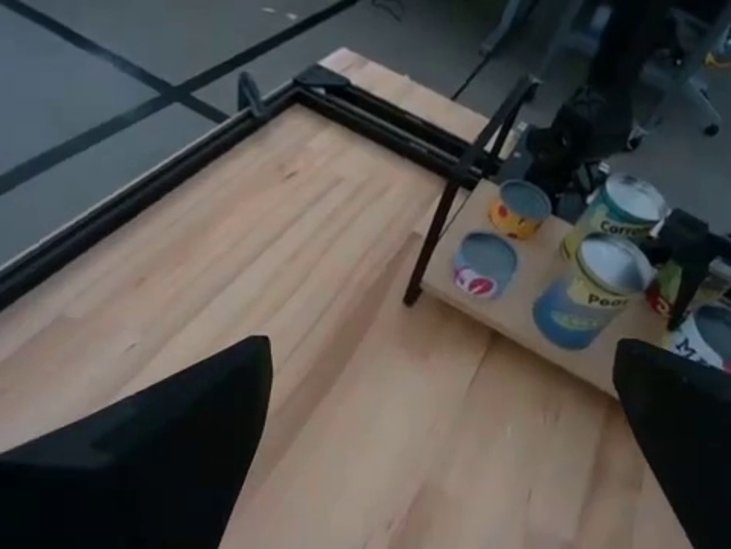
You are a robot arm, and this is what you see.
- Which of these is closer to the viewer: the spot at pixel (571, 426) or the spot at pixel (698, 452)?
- The spot at pixel (698, 452).
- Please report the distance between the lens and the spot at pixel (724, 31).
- Around 239.5 centimetres.
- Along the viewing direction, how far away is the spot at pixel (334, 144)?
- Around 67.2 centimetres.
